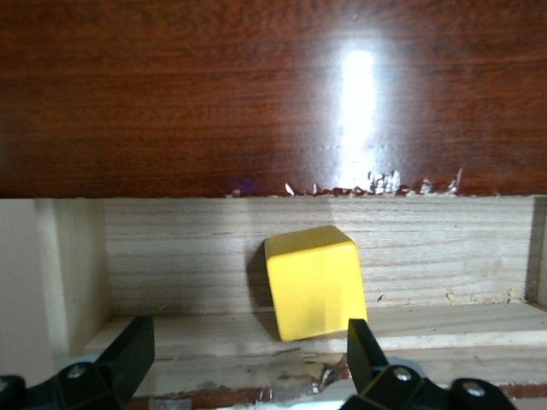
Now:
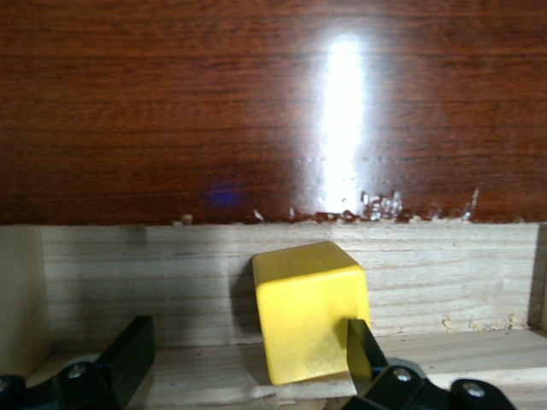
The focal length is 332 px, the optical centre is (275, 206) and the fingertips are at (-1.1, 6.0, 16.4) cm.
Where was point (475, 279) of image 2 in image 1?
[475, 257]
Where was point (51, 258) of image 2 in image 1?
[112, 237]
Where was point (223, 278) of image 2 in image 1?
[253, 254]
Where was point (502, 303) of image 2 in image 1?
[500, 279]
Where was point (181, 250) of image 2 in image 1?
[218, 230]
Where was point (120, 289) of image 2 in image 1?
[167, 264]
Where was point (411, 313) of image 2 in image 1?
[418, 287]
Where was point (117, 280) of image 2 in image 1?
[164, 256]
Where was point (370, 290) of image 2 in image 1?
[380, 266]
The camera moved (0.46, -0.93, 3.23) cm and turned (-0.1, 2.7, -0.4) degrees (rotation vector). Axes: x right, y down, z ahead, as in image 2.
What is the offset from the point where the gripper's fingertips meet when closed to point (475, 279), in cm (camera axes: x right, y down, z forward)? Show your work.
Match in image 1: (475, 257)
Lens distortion: small
Corrected for the turn = (475, 257) rotated by (0.1, -2.7, 0.4) degrees = (454, 256)
Disparity in y = 256 - 279 = -23 px
Pixels from centre = 256 - 206 = 50 px
Depth = (focal length · move down - pixels from centre · move ahead) / disparity = (332 · (-0.93) - 50 · 3.23) / (-23) = (-308.76 - 161.5) / (-23) = -470.26 / (-23) = 20.4 cm
Right of the camera ≈ 12.4 cm
Down from the camera ≈ 4.6 cm
From the fingertips = (right, down, depth) - fingertips = (12.4, 4.6, 20.4) - (-1.1, 6.0, 16.4) = (13.5, -1.4, 4.0) cm
Between the fingers? no
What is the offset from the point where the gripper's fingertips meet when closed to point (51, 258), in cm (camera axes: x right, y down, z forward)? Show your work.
Match in image 1: (112, 237)
Lens distortion: small
Corrected for the turn = (112, 237) rotated by (0.1, -2.7, 0.4) degrees = (92, 236)
Disparity in x = 92 - 51 = 41 px
Pixels from centre = 92 - 275 = -183 px
Depth = (focal length · move right - pixels from centre · move ahead) / disparity = (332 · 0.46 - (-183) · 3.23) / 41 = (152.72 - (-591.09)) / 41 = 743.81 / 41 = 18.1 cm
Right of the camera ≈ -12.4 cm
Down from the camera ≈ 2.9 cm
From the fingertips = (right, down, depth) - fingertips = (-12.4, 2.9, 18.1) - (-1.1, 6.0, 16.4) = (-11.3, -3.1, 1.7) cm
Between the fingers? no
